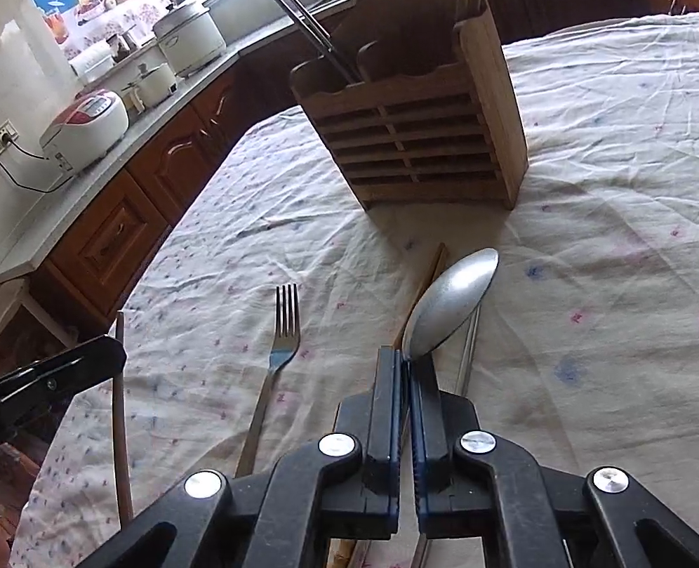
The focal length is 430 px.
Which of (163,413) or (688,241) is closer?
(688,241)

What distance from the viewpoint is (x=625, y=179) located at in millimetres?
257

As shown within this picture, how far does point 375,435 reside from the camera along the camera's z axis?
8.8 centimetres

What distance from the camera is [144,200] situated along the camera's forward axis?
1.16 meters

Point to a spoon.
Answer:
(450, 302)

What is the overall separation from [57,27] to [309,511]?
223.1 cm

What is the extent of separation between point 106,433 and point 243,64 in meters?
1.56

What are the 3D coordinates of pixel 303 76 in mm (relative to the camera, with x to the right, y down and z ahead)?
(-40, -162, 313)

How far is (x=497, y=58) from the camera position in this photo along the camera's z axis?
257 mm

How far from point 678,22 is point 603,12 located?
87.5 centimetres

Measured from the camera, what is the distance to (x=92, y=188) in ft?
3.29

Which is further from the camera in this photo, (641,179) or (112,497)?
(112,497)

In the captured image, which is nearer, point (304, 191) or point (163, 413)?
point (163, 413)

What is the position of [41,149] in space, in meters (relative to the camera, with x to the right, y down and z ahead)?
(-1.197, -0.469, 1.286)

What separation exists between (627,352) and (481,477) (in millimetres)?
160

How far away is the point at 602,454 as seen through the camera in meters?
0.16

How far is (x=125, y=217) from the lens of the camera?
110.4 centimetres

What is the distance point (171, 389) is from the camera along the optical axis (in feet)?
1.11
